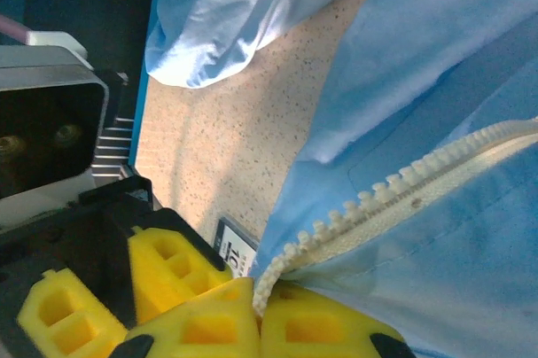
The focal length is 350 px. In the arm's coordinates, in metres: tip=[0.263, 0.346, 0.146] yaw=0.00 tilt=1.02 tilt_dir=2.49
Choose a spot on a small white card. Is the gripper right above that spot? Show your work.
Small white card: pixel (237, 251)
Spot straight below the gripper: (445, 254)
Offset right in the image ~ -0.200 m
Offset up in the image ~ -0.023 m
Image right, in the arm's axes = (cos(yaw), sin(yaw)) = (cos(0.00), sin(0.00)) = (1.000, 0.000)
Image up, in the arm's axes = (-sin(yaw), cos(yaw)) = (0.000, 1.000)
Move = offset right * image right + offset up * image up = -0.200 * (1.000, 0.000) + (-0.023) * (0.000, 1.000) = (-0.200, -0.023) m
Goal = tip + move = (0.263, 0.346) + (-0.200, -0.023) = (0.063, 0.323) m
Distance to move = sqrt((-0.200)**2 + (-0.023)**2) = 0.201 m
Lined up (within 0.02 m)? 0.201 >= 0.02, so no
